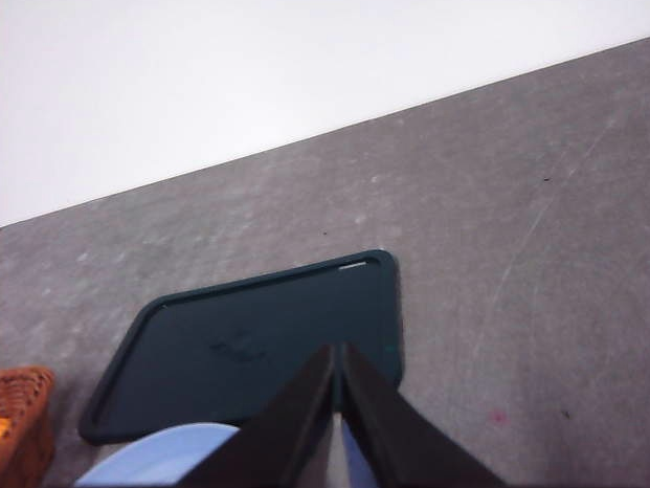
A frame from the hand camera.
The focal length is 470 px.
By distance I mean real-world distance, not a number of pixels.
(1) dist the point at (449, 450) to the point at (405, 35)?
Solution: 69.2 centimetres
(2) At what distance from the camera does the point at (299, 138) appear?
Solution: 77.6 centimetres
(3) So how far is the point at (372, 383) from the point at (90, 441)?
Solution: 36.5 centimetres
(4) For my depth test, please say which of the point at (372, 383) and the point at (448, 326) is the farther object.
Solution: the point at (448, 326)
(5) Can you tell me whether the point at (90, 441) or the point at (405, 35) is closer to the camera?
Solution: the point at (90, 441)
(6) Find the distance between the point at (623, 480) and the camera.
Solution: 23.5 centimetres
(7) What's the range from the camera to the point at (449, 450)?
Solution: 7.3 centimetres
